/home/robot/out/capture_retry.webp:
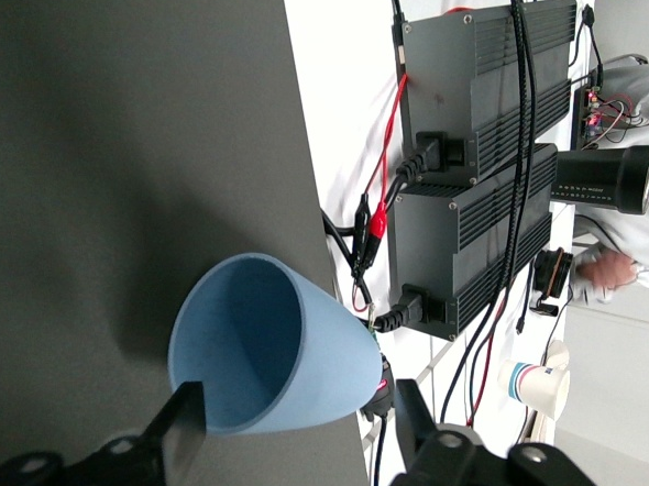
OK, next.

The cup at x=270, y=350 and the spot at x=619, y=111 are 76.1 centimetres apart.
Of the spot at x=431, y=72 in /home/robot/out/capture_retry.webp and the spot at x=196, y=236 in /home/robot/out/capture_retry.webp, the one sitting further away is the spot at x=431, y=72 in /home/robot/out/capture_retry.webp.
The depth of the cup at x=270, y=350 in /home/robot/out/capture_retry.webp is 22.4 centimetres.
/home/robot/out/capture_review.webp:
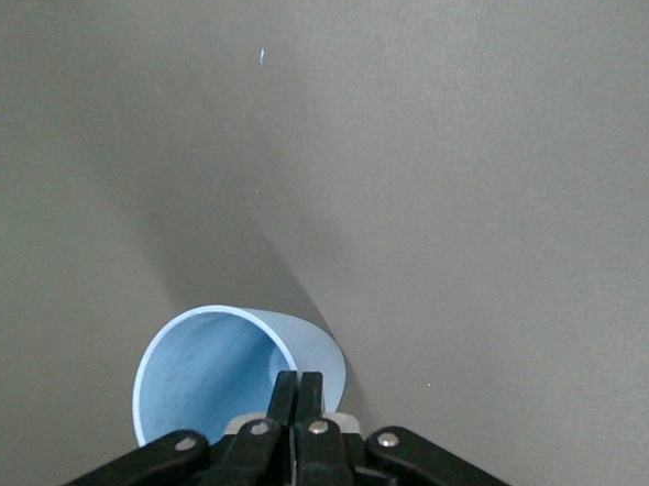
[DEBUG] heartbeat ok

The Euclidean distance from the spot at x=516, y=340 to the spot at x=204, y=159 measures 22.1 centimetres.
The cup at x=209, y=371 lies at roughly 20.4 centimetres from the camera.
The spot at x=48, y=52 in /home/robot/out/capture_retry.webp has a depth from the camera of 15.0 centimetres.
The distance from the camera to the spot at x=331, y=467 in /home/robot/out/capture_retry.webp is 32.0 centimetres.
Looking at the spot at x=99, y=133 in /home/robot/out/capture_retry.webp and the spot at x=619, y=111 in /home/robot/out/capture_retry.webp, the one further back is the spot at x=619, y=111 in /home/robot/out/capture_retry.webp.
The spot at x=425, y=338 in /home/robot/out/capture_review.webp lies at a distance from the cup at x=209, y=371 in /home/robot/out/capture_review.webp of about 12.4 centimetres.
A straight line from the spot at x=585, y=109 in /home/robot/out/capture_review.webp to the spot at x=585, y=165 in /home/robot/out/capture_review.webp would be 2.9 centimetres long.
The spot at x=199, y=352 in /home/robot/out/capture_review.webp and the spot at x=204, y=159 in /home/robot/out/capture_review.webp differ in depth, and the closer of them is the spot at x=199, y=352 in /home/robot/out/capture_review.webp.
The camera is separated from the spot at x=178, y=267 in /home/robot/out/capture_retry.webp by 20.1 centimetres.
